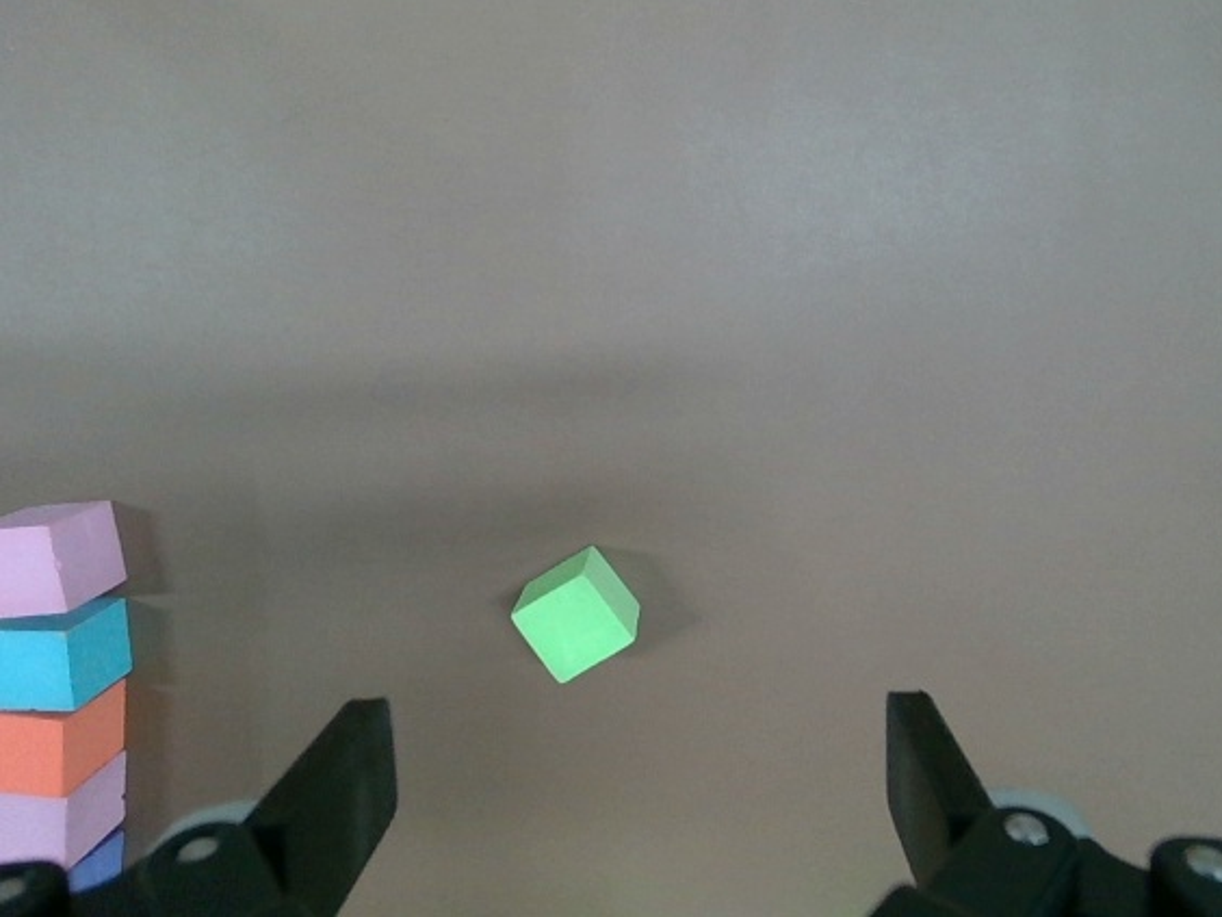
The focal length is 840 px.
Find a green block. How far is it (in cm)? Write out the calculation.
Pixel: (575, 614)
Endpoints: (530, 647), (624, 584)
Apparent span = sqrt((624 - 530)^2 + (647 - 584)^2) = 113 px
Real span ≈ 7.6 cm
Depth = focal length * real span / apparent span = 840 * 7.6 / 113 = 56.5 cm
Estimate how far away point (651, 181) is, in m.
0.570
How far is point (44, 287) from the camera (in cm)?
58.8
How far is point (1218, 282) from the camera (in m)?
0.574
